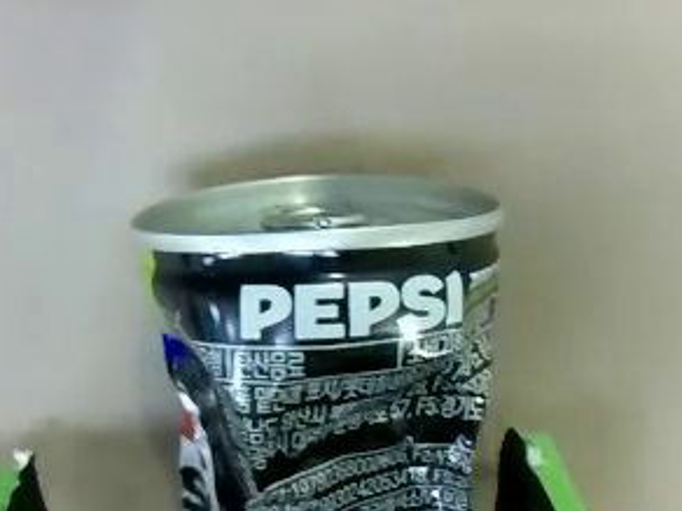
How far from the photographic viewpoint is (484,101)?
0.140m

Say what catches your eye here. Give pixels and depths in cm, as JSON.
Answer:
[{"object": "dark Pepsi can", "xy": [332, 470], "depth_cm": 11.1}]

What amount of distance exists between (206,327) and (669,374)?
9.4 cm

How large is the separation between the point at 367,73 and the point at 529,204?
1.40 inches

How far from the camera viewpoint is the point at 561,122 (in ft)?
0.466

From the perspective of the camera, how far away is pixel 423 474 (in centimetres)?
11.4

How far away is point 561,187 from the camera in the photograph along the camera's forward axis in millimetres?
144

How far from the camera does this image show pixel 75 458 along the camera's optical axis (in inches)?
5.86

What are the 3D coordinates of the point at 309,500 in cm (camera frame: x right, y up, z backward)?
(-0.4, -3.3, -11.1)

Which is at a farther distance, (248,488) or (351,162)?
(351,162)

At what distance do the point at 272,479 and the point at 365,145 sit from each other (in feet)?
0.190

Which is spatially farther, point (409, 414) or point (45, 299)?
point (45, 299)

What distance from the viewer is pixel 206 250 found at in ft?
0.341

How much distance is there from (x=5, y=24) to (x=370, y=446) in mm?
90

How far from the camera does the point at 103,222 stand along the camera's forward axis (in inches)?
5.50

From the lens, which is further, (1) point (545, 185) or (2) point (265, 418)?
(1) point (545, 185)

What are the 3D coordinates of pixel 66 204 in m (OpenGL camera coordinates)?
(-0.046, 0.009, -0.139)

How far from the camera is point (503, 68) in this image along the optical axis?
13.9 centimetres
